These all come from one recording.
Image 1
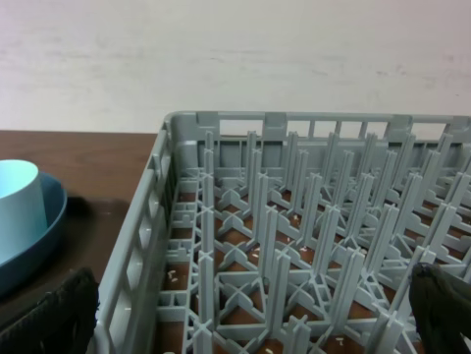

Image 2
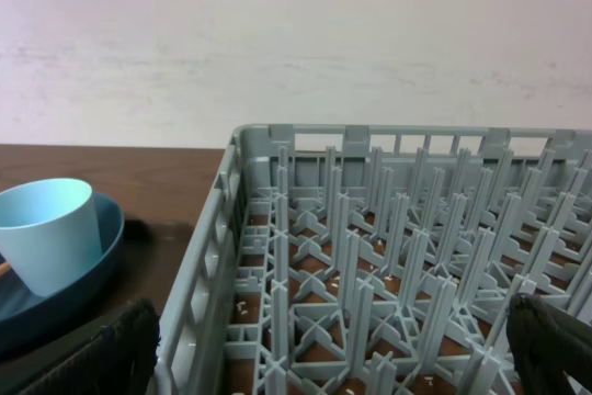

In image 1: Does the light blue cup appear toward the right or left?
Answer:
left
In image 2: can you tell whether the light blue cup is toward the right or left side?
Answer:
left
